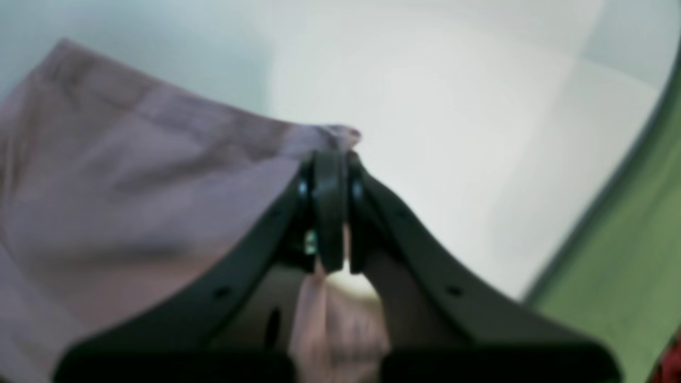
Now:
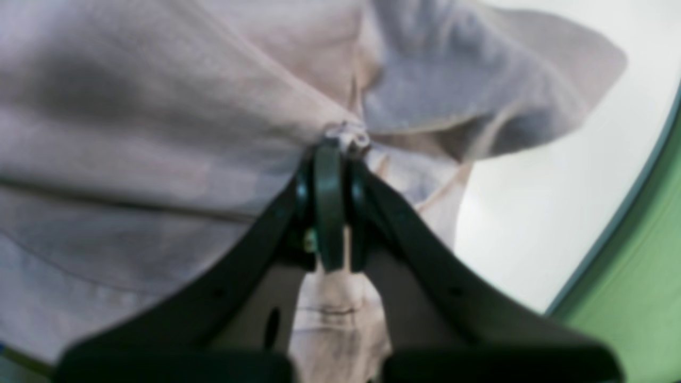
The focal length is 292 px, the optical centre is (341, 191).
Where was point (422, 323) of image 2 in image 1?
on the gripper
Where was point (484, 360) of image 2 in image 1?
on the gripper
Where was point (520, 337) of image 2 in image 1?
on the gripper
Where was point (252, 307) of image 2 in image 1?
on the gripper
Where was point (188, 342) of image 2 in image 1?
on the gripper
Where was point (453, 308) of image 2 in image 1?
on the gripper
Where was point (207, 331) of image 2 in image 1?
on the gripper
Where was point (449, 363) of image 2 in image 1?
on the gripper
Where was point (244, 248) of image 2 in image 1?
on the gripper
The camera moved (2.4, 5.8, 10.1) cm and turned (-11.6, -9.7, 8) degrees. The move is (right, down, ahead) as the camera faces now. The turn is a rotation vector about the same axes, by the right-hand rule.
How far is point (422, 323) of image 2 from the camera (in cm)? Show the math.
Same point in image 1: it moves with the camera, so can't triangulate
Depth ≈ 6.2 cm
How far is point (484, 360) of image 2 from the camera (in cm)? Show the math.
Same point in image 1: it moves with the camera, so can't triangulate
Depth ≈ 3.7 cm
